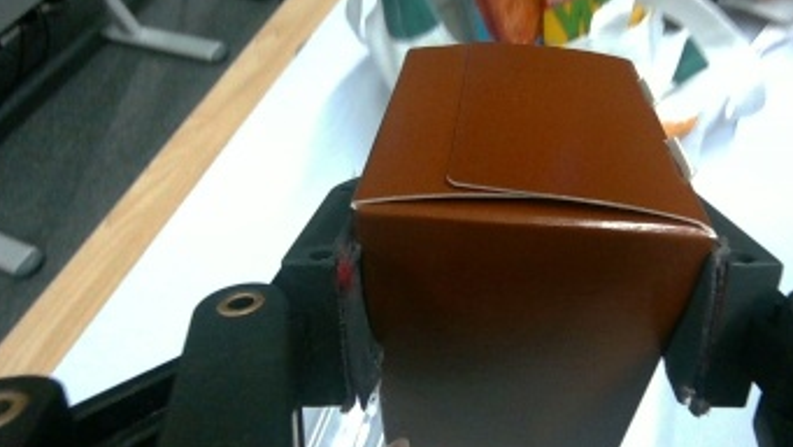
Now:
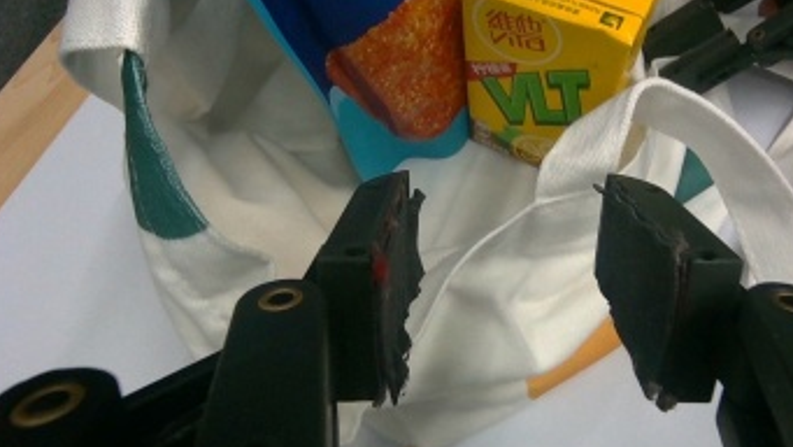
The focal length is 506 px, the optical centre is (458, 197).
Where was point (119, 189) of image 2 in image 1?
[319, 106]
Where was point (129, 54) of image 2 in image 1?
out of view
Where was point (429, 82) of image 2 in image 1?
[522, 9]
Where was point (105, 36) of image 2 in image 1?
out of view
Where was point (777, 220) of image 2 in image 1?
[728, 47]
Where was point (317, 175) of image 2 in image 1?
hidden
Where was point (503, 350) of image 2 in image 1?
hidden
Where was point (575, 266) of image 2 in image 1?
hidden
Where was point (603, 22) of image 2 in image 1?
out of view
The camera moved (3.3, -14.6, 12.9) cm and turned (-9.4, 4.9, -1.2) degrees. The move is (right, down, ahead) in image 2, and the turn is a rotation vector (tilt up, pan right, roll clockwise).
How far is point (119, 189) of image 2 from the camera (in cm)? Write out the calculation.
Match in image 1: (319, 106)
Lens distortion: small
Without the rotation = (319, 106) rotated by (9.4, -4.9, 1.2) degrees = (266, 9)
Parallax in y = 9 - 189 = -180 px
Pixels from centre = 9 - 197 = -188 px
Depth = (focal length * move down - pixels from centre * move ahead) / parallax = (506 * (-14.6) - (-188) * 12.9) / (-180) = (-7387.6 - (-2425.2)) / (-180) = -4962.4 / (-180) = 27.6 cm
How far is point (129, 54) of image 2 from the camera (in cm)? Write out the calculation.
Match in image 1: out of view, so can't triangulate
Depth by eye ≈ 11.9 cm
